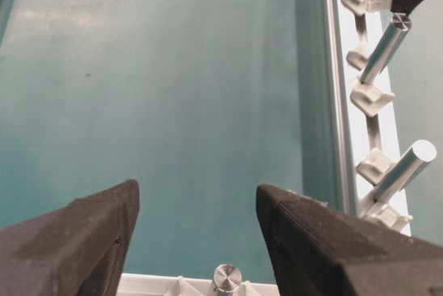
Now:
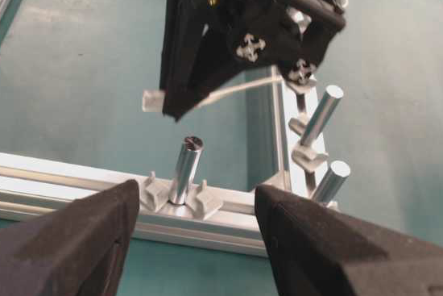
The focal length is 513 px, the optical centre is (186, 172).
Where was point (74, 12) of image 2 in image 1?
[78, 10]
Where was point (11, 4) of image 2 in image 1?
[0, 10]
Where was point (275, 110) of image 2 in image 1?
[340, 135]
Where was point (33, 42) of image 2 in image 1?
[30, 65]
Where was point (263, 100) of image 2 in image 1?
[323, 113]
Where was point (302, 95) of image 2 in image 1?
[375, 114]
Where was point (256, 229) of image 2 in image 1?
out of view
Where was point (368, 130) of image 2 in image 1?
out of view
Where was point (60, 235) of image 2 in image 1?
on the gripper
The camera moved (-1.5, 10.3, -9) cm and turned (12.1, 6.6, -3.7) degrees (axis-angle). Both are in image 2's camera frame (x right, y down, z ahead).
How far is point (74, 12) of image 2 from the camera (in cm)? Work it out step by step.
In image 1: (78, 10)
Lens distortion: small
With the camera's turn undone = (78, 10) rotated by (-12.1, -6.6, 3.7) degrees = (28, 112)
Parallax in y = 112 - 12 = 100 px
Pixels from centre = 112 - 172 = -60 px
Depth = (focal length * move down - pixels from centre * move ahead) / parallax = (513 * 10.3 - (-60) * (-9)) / 100 = (5283.9 - 540) / 100 = 4743.9 / 100 = 47.4 cm
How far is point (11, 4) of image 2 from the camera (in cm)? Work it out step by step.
In image 1: (0, 10)
Lens distortion: small
With the camera's turn undone = (0, 10) rotated by (-12.1, -6.6, 3.7) degrees = (-52, 105)
Parallax in y = 105 - 4 = 101 px
Pixels from centre = 105 - 172 = -67 px
Depth = (focal length * move down - pixels from centre * move ahead) / parallax = (513 * 10.3 - (-67) * (-9)) / 101 = (5283.9 - 603) / 101 = 4680.9 / 101 = 46.3 cm
